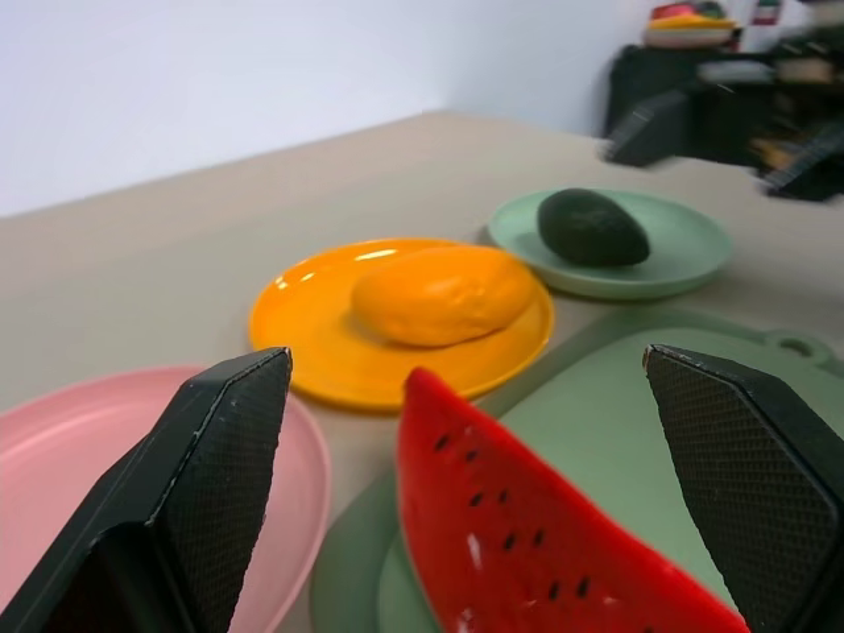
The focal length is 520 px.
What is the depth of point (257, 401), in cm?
8.4
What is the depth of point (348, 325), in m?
0.351
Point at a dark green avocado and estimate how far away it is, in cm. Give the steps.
Position in the image: (592, 228)
Edges: (537, 229), (644, 229)
Span in pixels = 644 - 537 = 107 px
Actual span ≈ 7.8 cm
Depth = focal length * actual span / span in pixels = 520 * 7.8 / 107 = 37.9 cm
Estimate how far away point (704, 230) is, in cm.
43.5
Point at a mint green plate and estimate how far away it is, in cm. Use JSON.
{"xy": [685, 251], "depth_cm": 42.3}
